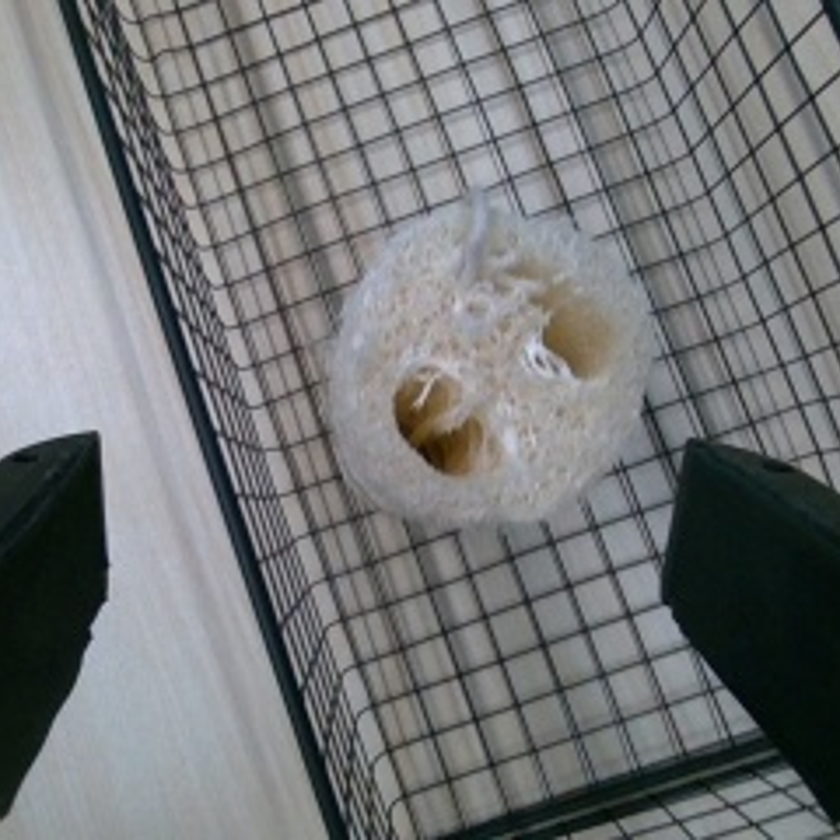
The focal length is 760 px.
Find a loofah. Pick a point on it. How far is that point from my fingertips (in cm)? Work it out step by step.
Where the fingertips would meet: at (370, 463), depth ≈ 11.2 cm
Loofah: at (488, 355), depth ≈ 14.5 cm
Forward = object depth − fingertip depth = 14.5 − 11.2 = 3.3 cm
Right of the fingertips ≈ 2.5 cm
Down from the fingertips ≈ -1.9 cm
Distance = √(forward² + right² + down²) = √(3.3² + 2.5² + (-1.9)²) = 4.6 cm
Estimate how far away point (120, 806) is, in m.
0.222
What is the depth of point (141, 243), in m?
0.151
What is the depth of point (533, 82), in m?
0.230
